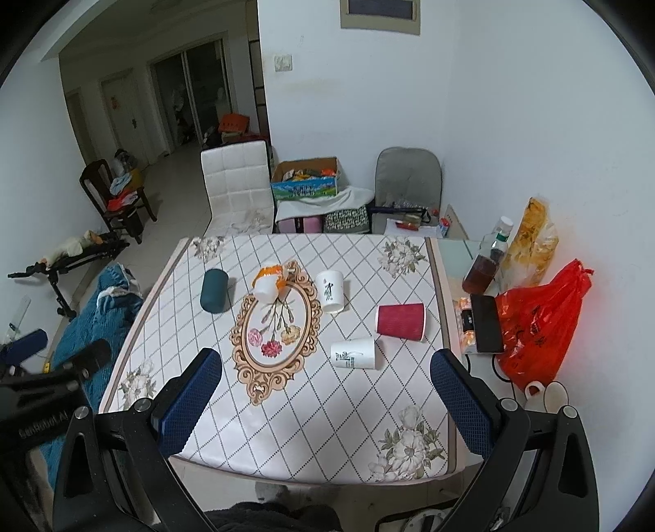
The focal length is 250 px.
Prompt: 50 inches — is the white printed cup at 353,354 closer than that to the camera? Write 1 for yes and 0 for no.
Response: 1

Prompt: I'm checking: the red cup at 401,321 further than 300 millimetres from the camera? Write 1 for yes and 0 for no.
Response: 1

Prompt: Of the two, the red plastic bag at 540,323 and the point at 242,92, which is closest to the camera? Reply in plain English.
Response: Between the red plastic bag at 540,323 and the point at 242,92, the one that comes first in depth is the red plastic bag at 540,323.

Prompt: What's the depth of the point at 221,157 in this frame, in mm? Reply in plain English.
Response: Seen from the camera, the point at 221,157 lies at a depth of 1246 millimetres.

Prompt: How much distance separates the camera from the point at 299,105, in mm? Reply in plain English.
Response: The point at 299,105 is at a depth of 1130 millimetres.

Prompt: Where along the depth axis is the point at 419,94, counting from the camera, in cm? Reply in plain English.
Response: From where the picture was taken, the point at 419,94 is about 98.8 centimetres away.

